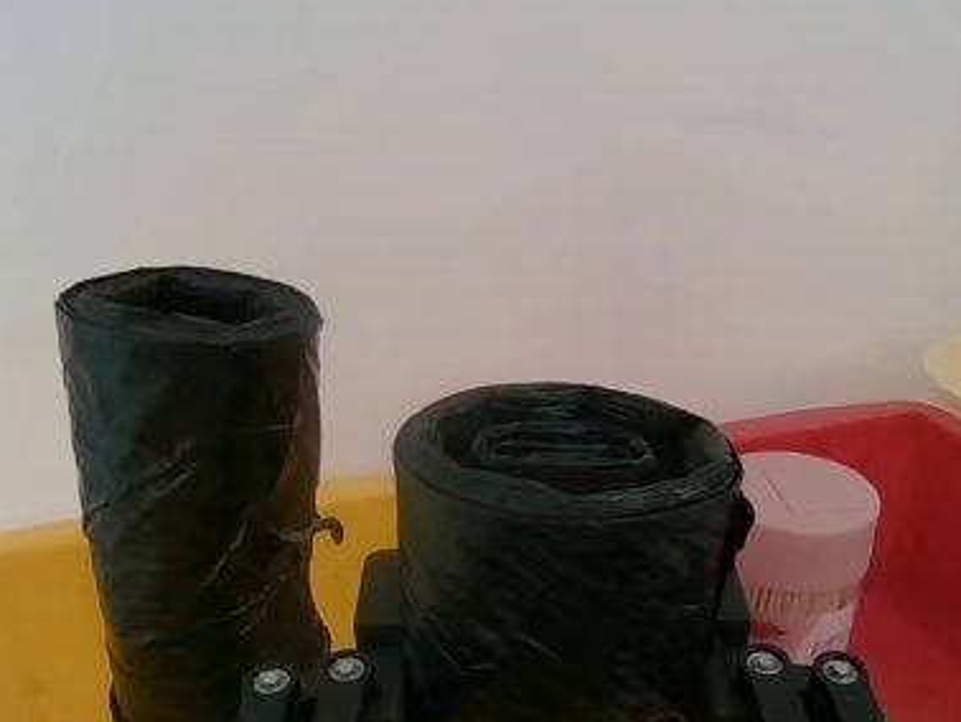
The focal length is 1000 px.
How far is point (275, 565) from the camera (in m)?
0.22
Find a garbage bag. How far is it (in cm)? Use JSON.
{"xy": [575, 519], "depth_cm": 14.1}
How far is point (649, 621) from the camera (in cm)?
15.0
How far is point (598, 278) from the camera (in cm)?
42.8
